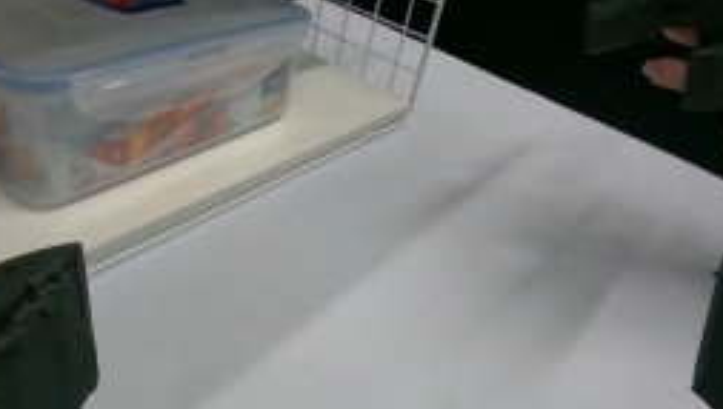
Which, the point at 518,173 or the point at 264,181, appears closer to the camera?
the point at 264,181

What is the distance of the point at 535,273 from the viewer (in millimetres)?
353

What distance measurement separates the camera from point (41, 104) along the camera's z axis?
0.245 m

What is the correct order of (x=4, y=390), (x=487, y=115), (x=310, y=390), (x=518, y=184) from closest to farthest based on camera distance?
(x=4, y=390)
(x=310, y=390)
(x=518, y=184)
(x=487, y=115)

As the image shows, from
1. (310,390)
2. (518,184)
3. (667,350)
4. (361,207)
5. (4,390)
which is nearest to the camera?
(4,390)

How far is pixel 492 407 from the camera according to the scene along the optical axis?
0.261 m

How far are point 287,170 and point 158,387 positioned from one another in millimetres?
169

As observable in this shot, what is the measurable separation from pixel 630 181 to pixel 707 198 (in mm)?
64

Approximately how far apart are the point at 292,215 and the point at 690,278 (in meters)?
0.246

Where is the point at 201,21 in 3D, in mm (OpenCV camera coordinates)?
(-82, -93, 320)

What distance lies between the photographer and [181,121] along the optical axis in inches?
12.56

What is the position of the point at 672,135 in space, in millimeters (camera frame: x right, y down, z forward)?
(309, -67, 634)

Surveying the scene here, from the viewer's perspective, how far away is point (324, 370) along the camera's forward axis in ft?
0.842

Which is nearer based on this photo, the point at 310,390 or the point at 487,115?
the point at 310,390

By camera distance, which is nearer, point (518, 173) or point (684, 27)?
point (684, 27)

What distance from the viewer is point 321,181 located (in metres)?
0.381

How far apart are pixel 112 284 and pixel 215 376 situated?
0.068 m

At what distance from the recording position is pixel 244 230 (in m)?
0.323

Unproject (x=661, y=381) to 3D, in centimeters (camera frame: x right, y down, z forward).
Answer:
(14.5, 8.6, 29.9)

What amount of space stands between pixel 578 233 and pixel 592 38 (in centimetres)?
13.1

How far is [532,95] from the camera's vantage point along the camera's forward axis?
59.4cm

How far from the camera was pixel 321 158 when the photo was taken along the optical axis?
1.298ft
